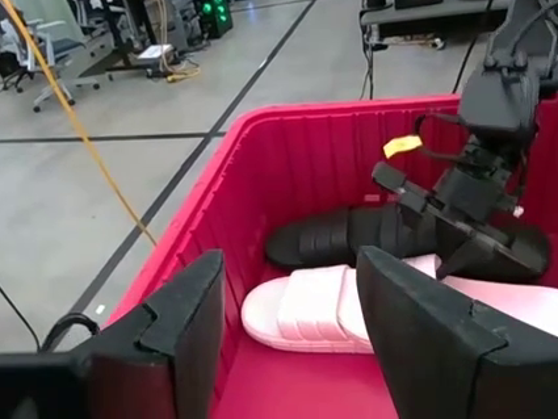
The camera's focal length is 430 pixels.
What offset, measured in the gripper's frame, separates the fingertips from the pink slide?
0.047 m right, 0.240 m down, 0.310 m forward
